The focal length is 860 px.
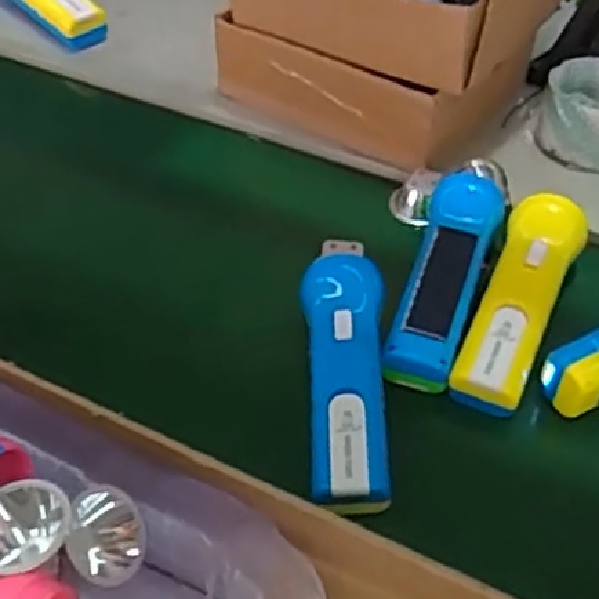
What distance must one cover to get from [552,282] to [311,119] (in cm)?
25.2

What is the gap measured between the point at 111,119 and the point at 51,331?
0.191 meters

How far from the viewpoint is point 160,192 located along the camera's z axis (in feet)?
2.329

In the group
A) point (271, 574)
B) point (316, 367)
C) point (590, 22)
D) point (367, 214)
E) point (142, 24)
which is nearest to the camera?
point (271, 574)

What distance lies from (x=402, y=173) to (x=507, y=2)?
144mm

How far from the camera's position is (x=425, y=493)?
1.732 ft

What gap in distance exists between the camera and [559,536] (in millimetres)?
509

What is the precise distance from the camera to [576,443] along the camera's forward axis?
21.04 inches

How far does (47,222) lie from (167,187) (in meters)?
0.109

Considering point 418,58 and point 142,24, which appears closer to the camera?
point 418,58

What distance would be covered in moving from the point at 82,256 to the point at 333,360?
31.2cm

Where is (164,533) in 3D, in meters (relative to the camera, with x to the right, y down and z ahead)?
(-0.066, 0.114, 0.416)

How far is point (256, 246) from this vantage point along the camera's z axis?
68.7 cm

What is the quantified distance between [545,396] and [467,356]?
0.060m

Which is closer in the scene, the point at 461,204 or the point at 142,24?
the point at 461,204

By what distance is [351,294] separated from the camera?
51.6cm

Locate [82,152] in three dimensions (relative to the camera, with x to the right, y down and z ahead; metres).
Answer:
(-0.187, -0.126, 0.735)

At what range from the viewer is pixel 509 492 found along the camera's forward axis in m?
0.524

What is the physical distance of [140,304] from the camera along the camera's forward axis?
2.328ft

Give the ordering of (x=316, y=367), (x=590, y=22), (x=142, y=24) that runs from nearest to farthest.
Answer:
(x=316, y=367), (x=590, y=22), (x=142, y=24)

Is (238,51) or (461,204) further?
(238,51)

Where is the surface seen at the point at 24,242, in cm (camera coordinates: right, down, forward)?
(-23.5, -4.9, 72.7)

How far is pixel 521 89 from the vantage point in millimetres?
739
